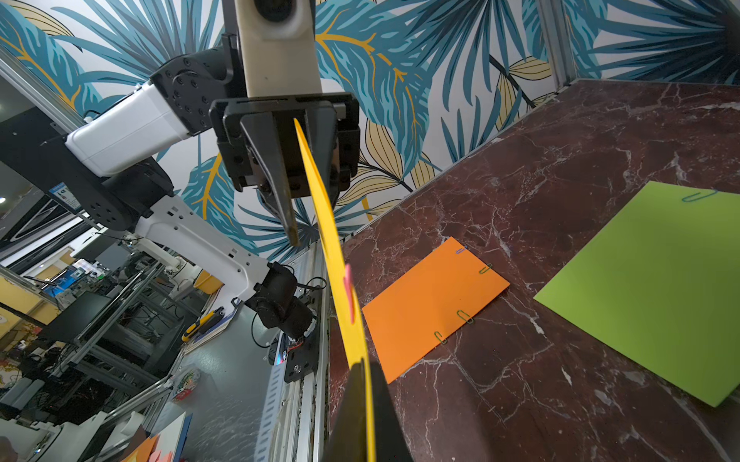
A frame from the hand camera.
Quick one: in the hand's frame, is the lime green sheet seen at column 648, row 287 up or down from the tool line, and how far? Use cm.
8.2 down
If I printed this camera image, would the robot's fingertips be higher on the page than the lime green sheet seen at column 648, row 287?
no
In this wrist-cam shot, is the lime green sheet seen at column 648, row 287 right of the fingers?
yes
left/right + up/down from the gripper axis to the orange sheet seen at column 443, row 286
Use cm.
12.5 to the right, then 17.5 down
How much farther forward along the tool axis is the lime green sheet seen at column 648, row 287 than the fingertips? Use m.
0.151
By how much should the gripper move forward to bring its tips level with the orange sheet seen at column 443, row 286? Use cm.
27.1
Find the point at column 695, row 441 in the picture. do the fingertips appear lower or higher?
higher
